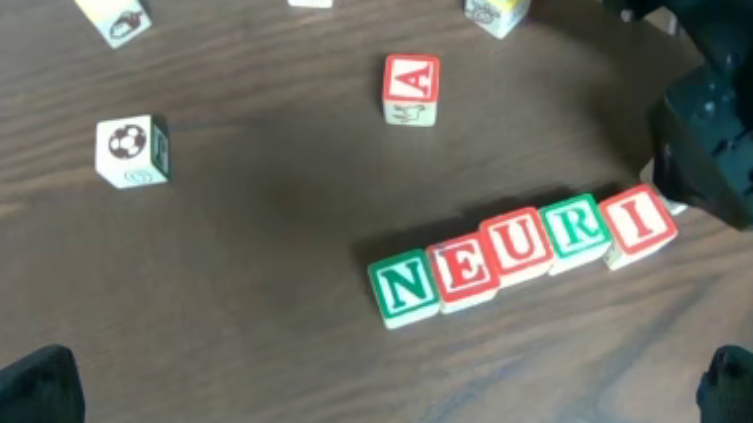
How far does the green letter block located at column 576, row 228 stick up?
30 mm
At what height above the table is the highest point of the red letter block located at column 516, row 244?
30 mm
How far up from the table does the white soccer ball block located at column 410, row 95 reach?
32 mm
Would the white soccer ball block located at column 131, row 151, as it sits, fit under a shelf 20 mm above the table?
no
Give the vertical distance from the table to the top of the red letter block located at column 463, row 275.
30 mm
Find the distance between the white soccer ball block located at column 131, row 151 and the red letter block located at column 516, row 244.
210 mm
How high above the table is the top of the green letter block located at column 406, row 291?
30 mm
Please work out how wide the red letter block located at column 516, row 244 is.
32 mm
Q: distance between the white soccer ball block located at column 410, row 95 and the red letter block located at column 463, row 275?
103 mm
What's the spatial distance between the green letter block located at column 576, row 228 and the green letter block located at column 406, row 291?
91 mm
